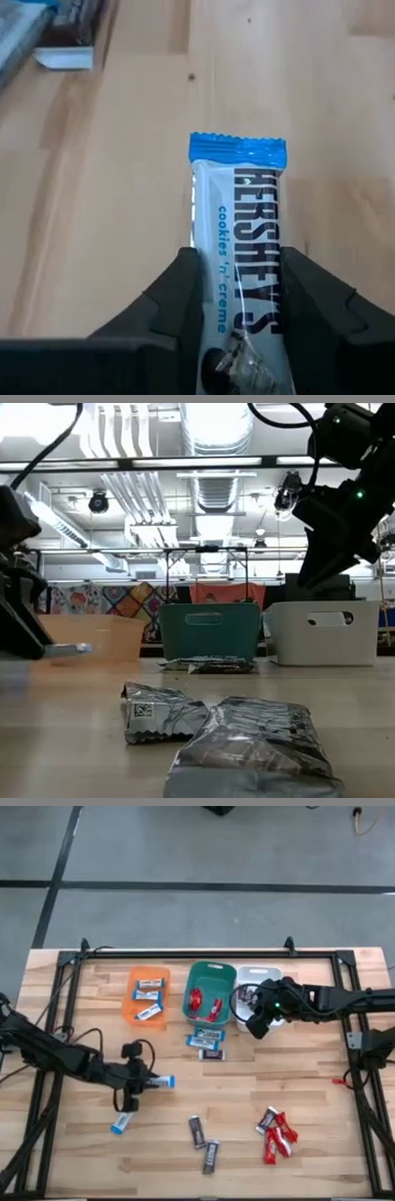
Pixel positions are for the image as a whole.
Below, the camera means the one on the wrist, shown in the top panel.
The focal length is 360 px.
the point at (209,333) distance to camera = 8 cm
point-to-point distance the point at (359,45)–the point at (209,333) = 17 cm
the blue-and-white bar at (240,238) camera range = 9 cm
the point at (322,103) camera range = 17 cm
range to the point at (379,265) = 13 cm
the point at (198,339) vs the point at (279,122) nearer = the point at (198,339)
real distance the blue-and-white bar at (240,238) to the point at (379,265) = 7 cm
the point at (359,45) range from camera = 19 cm
